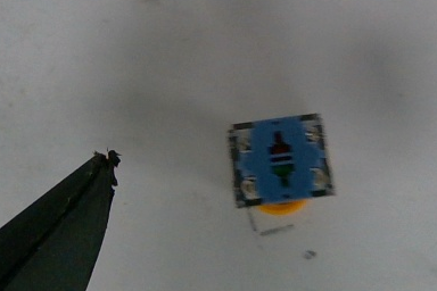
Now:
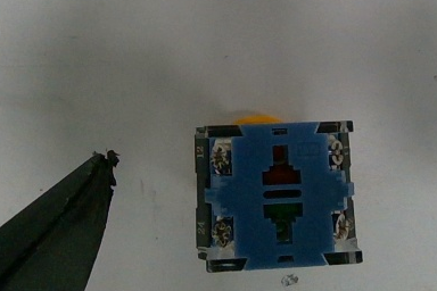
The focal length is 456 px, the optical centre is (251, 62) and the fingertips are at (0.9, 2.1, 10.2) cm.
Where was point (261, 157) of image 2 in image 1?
[267, 138]
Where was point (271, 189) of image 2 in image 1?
[274, 156]
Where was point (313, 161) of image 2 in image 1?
[297, 139]
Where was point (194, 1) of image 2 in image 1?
[219, 60]
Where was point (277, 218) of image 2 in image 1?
[281, 177]
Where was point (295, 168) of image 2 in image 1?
[287, 144]
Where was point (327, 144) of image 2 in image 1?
[304, 128]
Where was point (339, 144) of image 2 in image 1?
[313, 130]
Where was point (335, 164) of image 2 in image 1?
[313, 140]
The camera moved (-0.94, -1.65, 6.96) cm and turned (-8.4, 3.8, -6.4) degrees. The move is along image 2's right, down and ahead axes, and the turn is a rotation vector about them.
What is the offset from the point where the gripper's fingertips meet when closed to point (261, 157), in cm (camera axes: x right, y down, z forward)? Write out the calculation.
Match in image 1: (267, 138)
Lens distortion: small
With the camera's turn undone = (267, 138) rotated by (8.4, -3.8, 6.4) degrees = (232, 70)
Shift in y = 70 - 157 = -87 px
Pixels from centre = 70 - 62 = 8 px
Depth = (focal length * move down - pixels from centre * move ahead) / shift = (456 * (-1.65) - 8 * 6.96) / (-87) = (-752.4 - 55.68) / (-87) = -808.08 / (-87) = 9.3 cm
Right of the camera = (x - centre x) * depth / focal length = (261 - 251) * 9.3 / 456 = 0.2 cm
Down from the camera = (y - centre y) * depth / focal length = (157 - 62) * 9.3 / 456 = 1.9 cm
From the fingertips = (right, down, depth) - fingertips = (0.2, 1.9, 9.3) - (0.9, 2.1, 10.2) = (-0.7, -0.2, -0.9) cm
Between the fingers? yes
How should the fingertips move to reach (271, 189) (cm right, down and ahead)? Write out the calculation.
Match in image 1: (274, 156)
Lens distortion: small
With the camera's turn undone = (274, 156) rotated by (8.4, -3.8, 6.4) degrees = (237, 88)
Shift in y = 88 - 189 = -101 px
Pixels from centre = 88 - 62 = 26 px
Depth = (focal length * move down - pixels from centre * move ahead) / shift = (456 * (-1.65) - 26 * 6.96) / (-101) = (-752.4 - 180.96) / (-101) = -933.36 / (-101) = 9.2 cm
Right of the camera = (x - centre x) * depth / focal length = (271 - 251) * 9.2 / 456 = 0.4 cm
Down from the camera = (y - centre y) * depth / focal length = (189 - 62) * 9.2 / 456 = 2.6 cm
From the fingertips = (right, down, depth) - fingertips = (0.4, 2.6, 9.2) - (0.9, 2.1, 10.2) = (-0.5, 0.5, -1.0) cm
Between the fingers? yes
